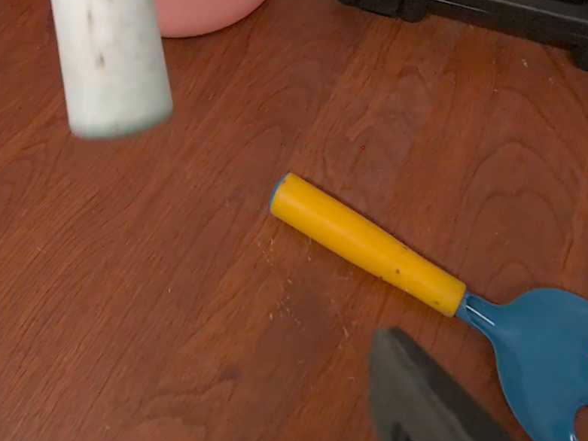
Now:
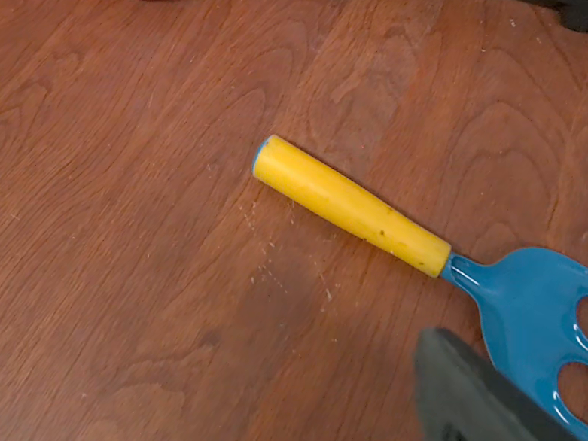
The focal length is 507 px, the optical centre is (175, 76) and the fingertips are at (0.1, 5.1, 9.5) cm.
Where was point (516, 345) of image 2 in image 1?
[533, 387]
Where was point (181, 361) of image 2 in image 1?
[202, 396]
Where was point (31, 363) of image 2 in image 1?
[57, 394]
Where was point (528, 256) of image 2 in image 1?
[543, 296]
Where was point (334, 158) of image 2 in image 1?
[350, 196]
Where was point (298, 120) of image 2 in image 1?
[314, 157]
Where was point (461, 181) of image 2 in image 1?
[475, 221]
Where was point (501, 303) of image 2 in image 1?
[516, 344]
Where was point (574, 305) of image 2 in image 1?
out of view
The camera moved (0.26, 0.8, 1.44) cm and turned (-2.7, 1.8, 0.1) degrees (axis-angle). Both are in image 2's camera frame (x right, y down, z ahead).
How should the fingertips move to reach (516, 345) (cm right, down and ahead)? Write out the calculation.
Same point in image 1: (533, 387)
Lens distortion: small
Corrected for the turn = (533, 387) rotated by (2.7, -1.8, -0.1) degrees = (501, 348)
Shift in x = 501 - 516 = -15 px
Pixels from centre = 501 - 175 = 326 px
Depth = (focal length × move right - pixels from centre × move ahead) / shift = (507 × 0.26 - 326 × 1.44) / (-15) = (131.82 - 469.44) / (-15) = -337.62 / (-15) = 22.5 cm
Right of the camera ≈ 15.2 cm
Down from the camera ≈ 11.2 cm
Offset = (right, down, depth) - fingertips = (15.2, 11.2, 22.5) - (0.1, 5.1, 9.5) = (15.1, 6.1, 13.0) cm
Would closing now pinch that exact spot? no
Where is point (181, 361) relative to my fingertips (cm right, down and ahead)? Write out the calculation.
Same point in image 1: (202, 396)
Lens distortion: small
Corrected for the turn = (202, 396) rotated by (2.7, -1.8, -0.1) degrees = (186, 363)
Shift in x = 186 - 181 = 5 px, too small to triangulate
Depth by eye ≈ 24.6 cm
Right of the camera ≈ 0.3 cm
Down from the camera ≈ 12.9 cm
Offset = (right, down, depth) - fingertips = (0.3, 12.9, 24.6) - (0.1, 5.1, 9.5) = (0.2, 7.8, 15.1) cm
Would closing now pinch that exact spot? no
